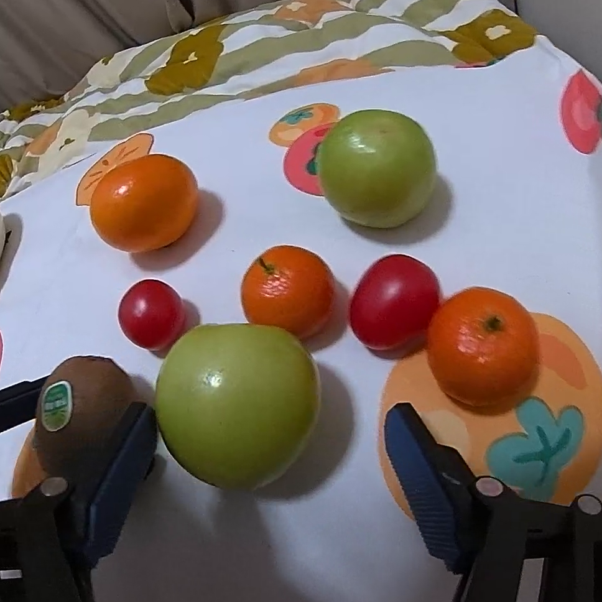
> Facing the camera, which way do I nudge the apple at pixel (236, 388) so it gets nearer the kiwi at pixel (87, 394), my right or left?
right
> Using column numbers that increase to the right, is the column of the kiwi the smaller number compared with the apple?
yes
